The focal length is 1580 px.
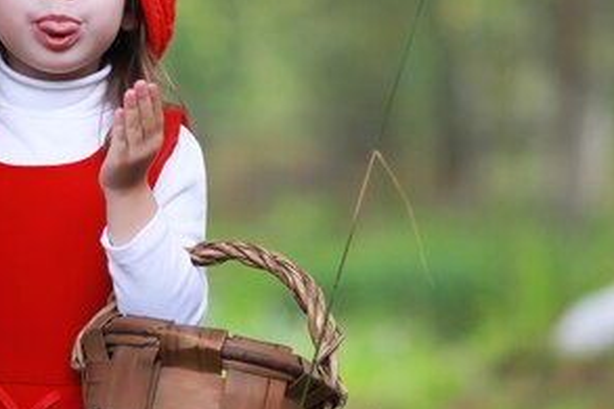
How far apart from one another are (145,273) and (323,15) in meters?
23.4

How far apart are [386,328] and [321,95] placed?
1716cm

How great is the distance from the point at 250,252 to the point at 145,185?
0.17 meters

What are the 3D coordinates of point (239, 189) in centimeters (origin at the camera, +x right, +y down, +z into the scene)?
(-123, -27, 2912)

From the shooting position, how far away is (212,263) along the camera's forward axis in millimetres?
2198

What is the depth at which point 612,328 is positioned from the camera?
946 cm

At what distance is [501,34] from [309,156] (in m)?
6.86

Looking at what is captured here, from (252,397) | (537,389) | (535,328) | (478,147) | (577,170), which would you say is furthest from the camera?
(478,147)

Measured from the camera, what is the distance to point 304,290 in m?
2.13

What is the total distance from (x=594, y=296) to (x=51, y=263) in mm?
9325

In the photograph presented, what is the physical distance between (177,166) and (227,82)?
81.0ft

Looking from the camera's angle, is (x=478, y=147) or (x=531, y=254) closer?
(x=531, y=254)

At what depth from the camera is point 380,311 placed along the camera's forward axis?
1301 cm

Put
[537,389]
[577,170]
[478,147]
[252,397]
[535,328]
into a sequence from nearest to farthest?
[252,397], [537,389], [535,328], [577,170], [478,147]

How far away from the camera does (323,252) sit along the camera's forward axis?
52.8 feet

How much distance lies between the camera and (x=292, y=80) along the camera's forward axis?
31708 mm

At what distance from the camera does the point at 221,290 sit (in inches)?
458

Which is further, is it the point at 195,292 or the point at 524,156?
the point at 524,156

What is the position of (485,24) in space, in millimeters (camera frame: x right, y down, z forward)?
(2864, -2896, 25363)

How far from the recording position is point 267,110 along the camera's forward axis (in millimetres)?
35247

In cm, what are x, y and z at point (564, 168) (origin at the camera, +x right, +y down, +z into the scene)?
(287, -40, 1766)

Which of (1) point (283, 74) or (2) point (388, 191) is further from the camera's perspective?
(1) point (283, 74)

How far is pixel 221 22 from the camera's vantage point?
1940 centimetres
